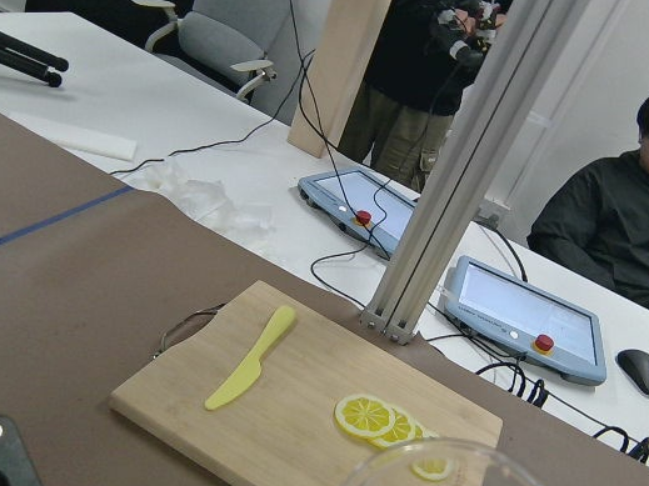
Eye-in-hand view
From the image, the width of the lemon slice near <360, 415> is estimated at 2.2 inches.
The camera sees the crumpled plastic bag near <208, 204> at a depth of 35.9 inches.
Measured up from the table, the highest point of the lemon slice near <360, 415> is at 1.1 inches.
